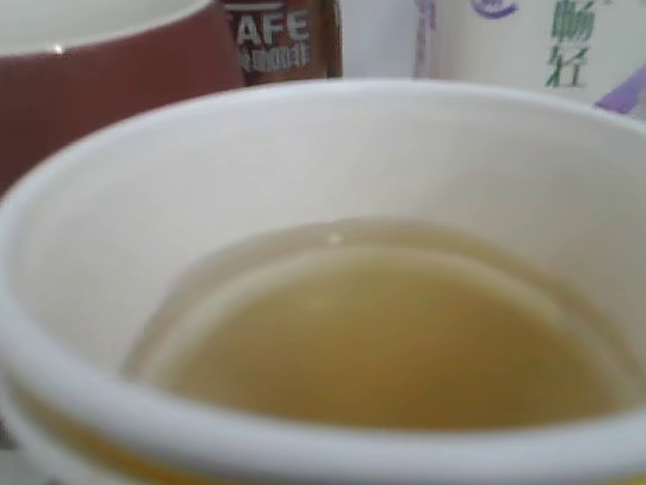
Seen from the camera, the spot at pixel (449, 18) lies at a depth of 152 mm.
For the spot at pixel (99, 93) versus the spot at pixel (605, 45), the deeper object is the spot at pixel (605, 45).
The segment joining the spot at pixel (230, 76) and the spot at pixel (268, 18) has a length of 78 mm.
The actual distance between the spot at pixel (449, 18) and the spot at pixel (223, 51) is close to 51 mm.
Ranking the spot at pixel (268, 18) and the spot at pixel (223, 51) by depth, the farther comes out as the spot at pixel (268, 18).
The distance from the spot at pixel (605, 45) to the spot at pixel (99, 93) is 105 mm.
